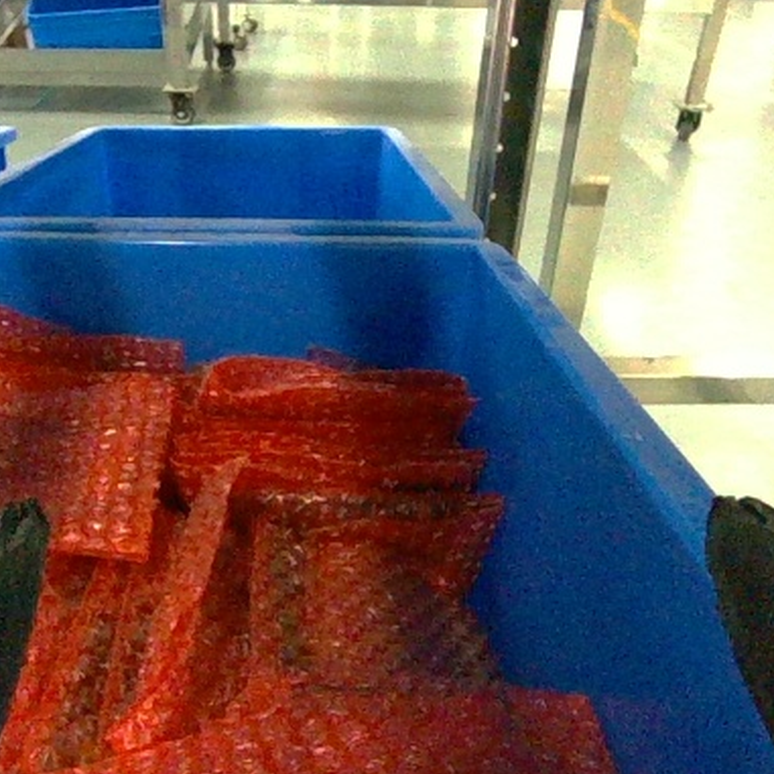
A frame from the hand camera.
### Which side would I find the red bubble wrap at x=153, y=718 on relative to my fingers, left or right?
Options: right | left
left

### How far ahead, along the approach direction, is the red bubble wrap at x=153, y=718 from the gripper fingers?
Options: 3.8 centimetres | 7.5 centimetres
7.5 centimetres

